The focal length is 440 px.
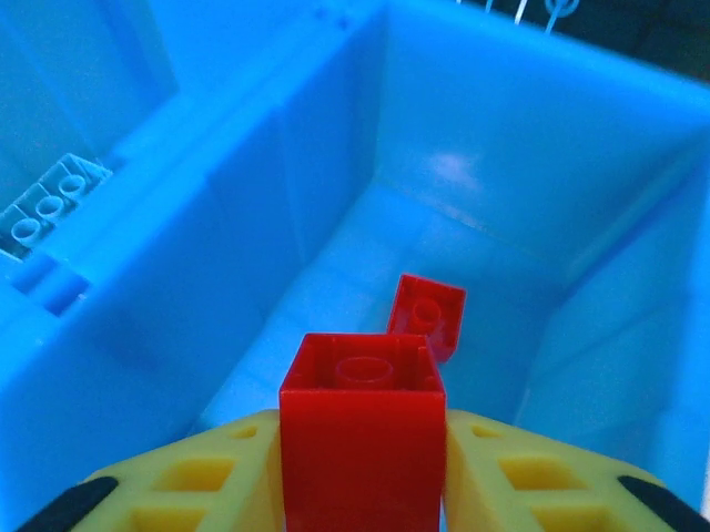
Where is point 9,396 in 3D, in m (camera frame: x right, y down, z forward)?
(-0.079, 0.028, 0.097)

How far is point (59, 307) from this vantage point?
104 millimetres

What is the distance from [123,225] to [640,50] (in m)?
0.263

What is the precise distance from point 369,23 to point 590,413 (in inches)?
6.33

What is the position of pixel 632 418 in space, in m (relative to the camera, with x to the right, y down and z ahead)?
(0.069, 0.037, 0.108)

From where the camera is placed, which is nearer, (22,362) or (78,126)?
(22,362)

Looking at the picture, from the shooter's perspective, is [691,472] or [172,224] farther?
[172,224]

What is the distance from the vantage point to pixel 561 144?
0.601 ft

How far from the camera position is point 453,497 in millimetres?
81

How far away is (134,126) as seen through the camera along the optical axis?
0.278 m

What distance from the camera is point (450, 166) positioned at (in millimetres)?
224

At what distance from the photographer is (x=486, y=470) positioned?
0.065 meters

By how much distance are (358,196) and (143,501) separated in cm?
21.1

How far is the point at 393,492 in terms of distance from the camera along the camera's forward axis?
0.082 meters

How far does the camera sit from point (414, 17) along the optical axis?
175 millimetres

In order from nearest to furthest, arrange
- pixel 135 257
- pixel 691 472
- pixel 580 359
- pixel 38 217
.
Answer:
pixel 691 472 → pixel 135 257 → pixel 580 359 → pixel 38 217

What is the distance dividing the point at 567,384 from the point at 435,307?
6.4cm

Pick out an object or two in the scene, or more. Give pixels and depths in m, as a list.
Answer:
- red brick (361, 438): 0.080 m
